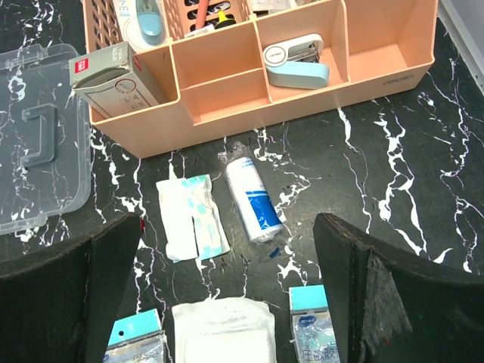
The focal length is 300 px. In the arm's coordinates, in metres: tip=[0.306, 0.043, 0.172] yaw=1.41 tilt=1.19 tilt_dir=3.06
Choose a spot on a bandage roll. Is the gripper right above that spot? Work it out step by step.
Bandage roll: pixel (252, 199)
Where the gripper would land: (255, 244)
Offset right in the image ~ -0.001 m
Offset up in the image ~ 0.041 m
Image right, in the arm's axes = (cos(yaw), sin(yaw)) = (cos(1.41), sin(1.41)) = (0.160, 0.987)
Image up, in the arm's axes = (-sin(yaw), cos(yaw)) = (-0.987, 0.160)
Move = offset right * image right + offset up * image up = -0.001 * (0.160, 0.987) + 0.041 * (-0.987, 0.160) = (-0.041, 0.006) m
Goal = tip + move = (0.306, 0.043) + (-0.041, 0.006) = (0.265, 0.049) m
Length of the move = sqrt((-0.041)**2 + 0.006**2) = 0.041 m
Lined up (within 0.02 m)? 0.041 >= 0.02, so no
